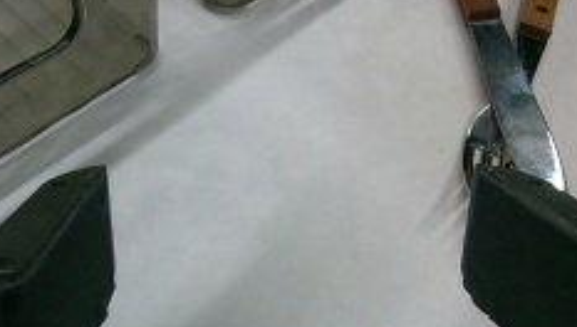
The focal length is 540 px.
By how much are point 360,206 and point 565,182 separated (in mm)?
76

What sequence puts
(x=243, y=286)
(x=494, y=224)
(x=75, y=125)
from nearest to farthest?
(x=494, y=224), (x=243, y=286), (x=75, y=125)

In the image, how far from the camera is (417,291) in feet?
0.528

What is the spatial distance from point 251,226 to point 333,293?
0.031 meters

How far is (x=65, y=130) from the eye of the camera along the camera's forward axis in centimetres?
17.1

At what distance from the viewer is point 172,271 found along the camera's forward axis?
0.150m

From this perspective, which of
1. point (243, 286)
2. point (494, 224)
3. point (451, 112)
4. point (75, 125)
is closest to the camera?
point (494, 224)

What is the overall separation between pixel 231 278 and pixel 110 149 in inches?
2.29

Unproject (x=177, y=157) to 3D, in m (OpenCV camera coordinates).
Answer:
(-0.036, -0.002, 0.173)

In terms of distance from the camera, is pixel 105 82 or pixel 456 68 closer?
pixel 105 82

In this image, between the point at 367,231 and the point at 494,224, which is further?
the point at 367,231

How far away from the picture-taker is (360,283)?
15.9 cm

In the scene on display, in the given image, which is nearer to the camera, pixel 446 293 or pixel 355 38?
pixel 446 293

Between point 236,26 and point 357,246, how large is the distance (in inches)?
4.01

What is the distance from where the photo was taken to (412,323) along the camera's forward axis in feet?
0.509

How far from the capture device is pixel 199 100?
0.617 feet

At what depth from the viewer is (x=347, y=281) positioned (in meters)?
0.159

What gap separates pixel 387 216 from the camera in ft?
0.571

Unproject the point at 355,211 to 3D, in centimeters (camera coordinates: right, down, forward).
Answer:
(2.1, 1.5, 17.3)

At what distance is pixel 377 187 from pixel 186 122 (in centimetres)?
6.7

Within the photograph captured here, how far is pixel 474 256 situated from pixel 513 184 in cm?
1.6

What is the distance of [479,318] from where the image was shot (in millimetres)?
160

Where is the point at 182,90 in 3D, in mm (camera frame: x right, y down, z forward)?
(-38, -26, 189)
